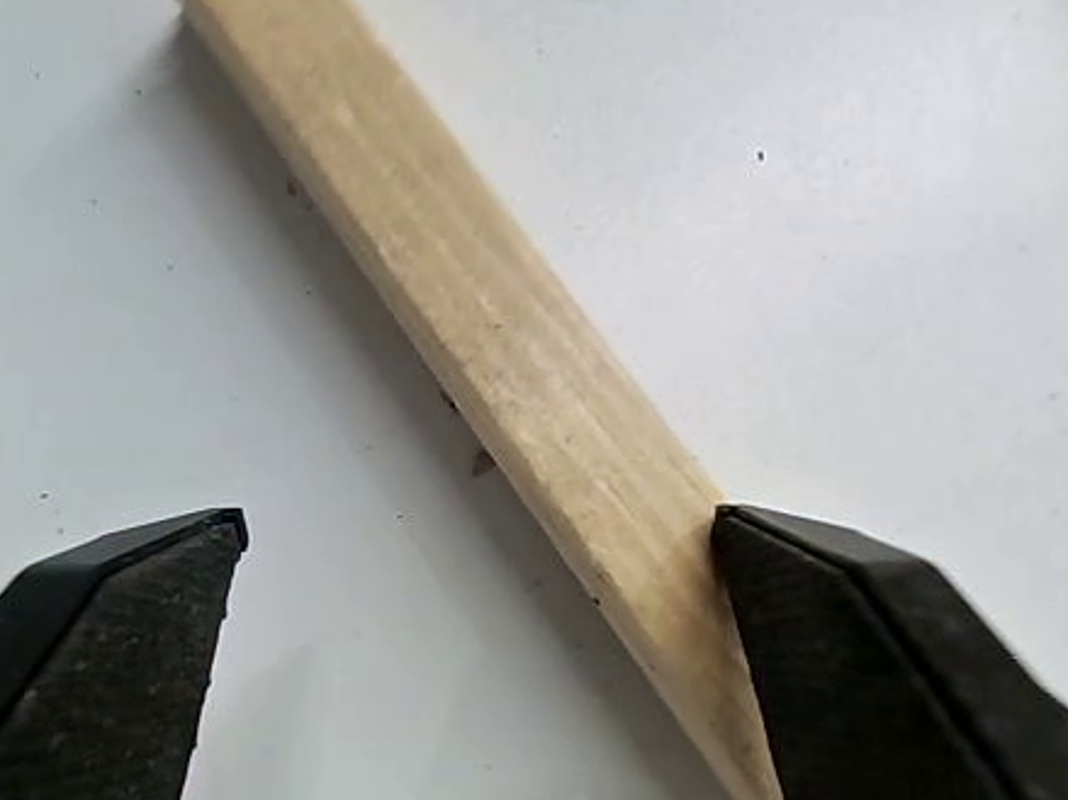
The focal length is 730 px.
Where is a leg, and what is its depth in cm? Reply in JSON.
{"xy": [456, 310], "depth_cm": 10.8}
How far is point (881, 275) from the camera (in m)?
0.121
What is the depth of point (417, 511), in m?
0.125
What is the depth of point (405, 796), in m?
0.117
